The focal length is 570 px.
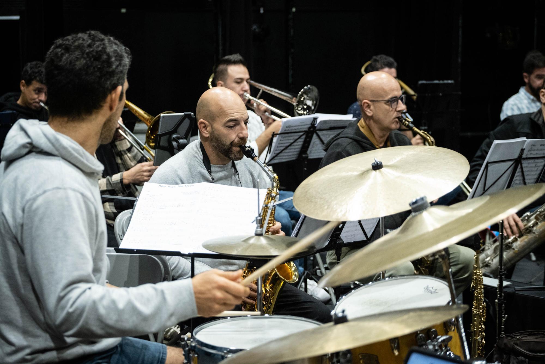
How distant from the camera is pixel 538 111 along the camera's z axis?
434cm

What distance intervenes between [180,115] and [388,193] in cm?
229

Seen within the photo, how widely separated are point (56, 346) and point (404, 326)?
0.95 metres

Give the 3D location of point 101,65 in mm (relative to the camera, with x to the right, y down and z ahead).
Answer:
(-492, -335, 1646)

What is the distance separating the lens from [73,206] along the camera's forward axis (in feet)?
4.87

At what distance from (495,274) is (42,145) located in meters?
3.43

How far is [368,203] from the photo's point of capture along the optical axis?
206 cm

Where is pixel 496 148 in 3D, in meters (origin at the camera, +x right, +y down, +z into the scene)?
(1.19, -0.18, 3.04)

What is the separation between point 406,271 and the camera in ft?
11.2

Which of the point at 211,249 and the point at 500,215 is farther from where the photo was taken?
the point at 211,249

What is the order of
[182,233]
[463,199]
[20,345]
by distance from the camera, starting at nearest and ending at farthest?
[20,345], [182,233], [463,199]

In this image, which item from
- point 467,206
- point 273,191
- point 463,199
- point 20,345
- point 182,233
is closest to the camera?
point 20,345

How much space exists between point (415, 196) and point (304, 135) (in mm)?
2736

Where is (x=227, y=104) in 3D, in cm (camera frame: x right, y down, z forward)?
(-26, -44, 327)

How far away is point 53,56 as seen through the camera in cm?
163

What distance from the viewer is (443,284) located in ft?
7.32

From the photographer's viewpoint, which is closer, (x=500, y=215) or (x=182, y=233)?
(x=500, y=215)

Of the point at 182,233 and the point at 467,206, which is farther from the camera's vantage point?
the point at 182,233

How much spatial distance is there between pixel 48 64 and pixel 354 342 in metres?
1.14

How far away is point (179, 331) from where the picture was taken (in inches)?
120

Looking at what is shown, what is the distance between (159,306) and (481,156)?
334 centimetres

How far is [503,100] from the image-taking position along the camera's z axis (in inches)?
316

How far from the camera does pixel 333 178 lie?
228cm
